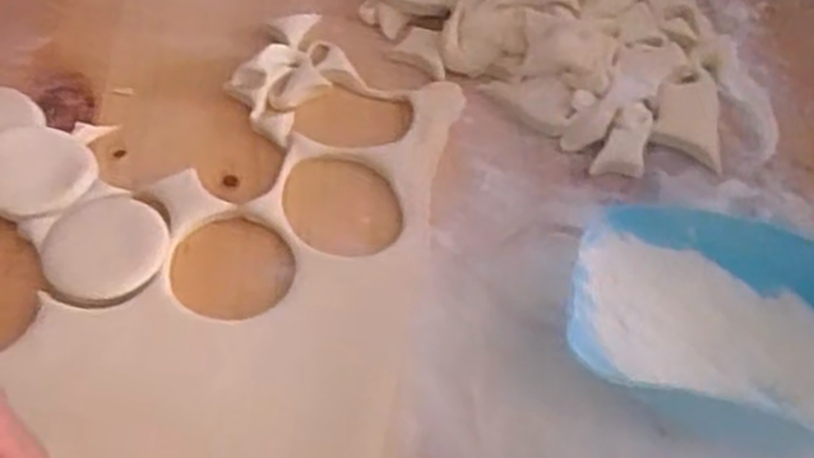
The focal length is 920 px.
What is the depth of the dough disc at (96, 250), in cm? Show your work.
Edges: (38, 248), (170, 248)
True span ≈ 7.8 cm
Span in the image = 170 - 38 = 132 px
Depth = focal length × true span / span in the image = 920 × 7.8 / 132 = 54.4 cm
